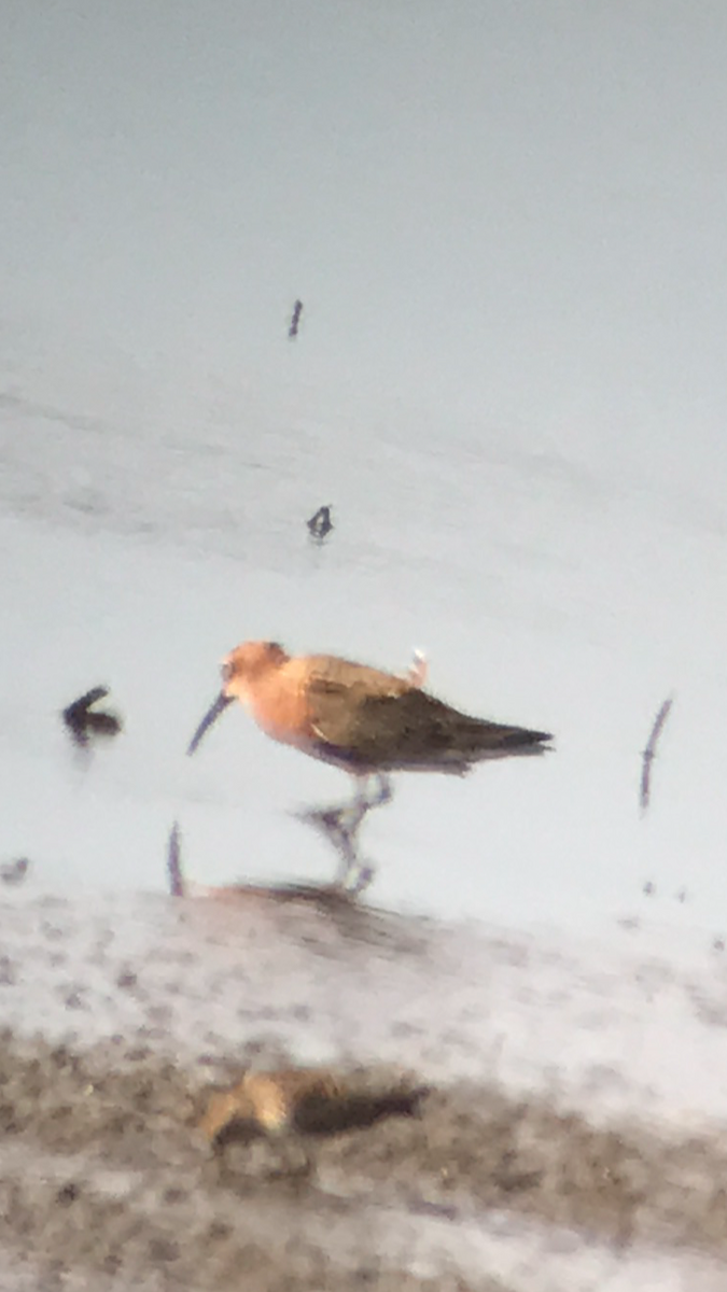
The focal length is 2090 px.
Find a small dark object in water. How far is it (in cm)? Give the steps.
Pixel: (652, 750)
Edge pixels: (642, 810), (670, 696)
Apparent size = √((670 - 642)² + (810 - 696)²) = 117 px
True size ≈ 6.2 cm
Depth = focal length · true size / apparent size = 2090 · 6.2 / 117 = 110.8 cm
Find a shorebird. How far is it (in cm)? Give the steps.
Pixel: (359, 729)
Edge pixels: (221, 690), (542, 752)
Apparent size = √((542 - 221)² + (752 - 690)²) = 327 px
True size ≈ 17.1 cm
Depth = focal length · true size / apparent size = 2090 · 17.1 / 327 = 109.3 cm
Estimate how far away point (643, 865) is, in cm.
108.3
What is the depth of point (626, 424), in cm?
113.7
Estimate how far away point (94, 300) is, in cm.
114.9
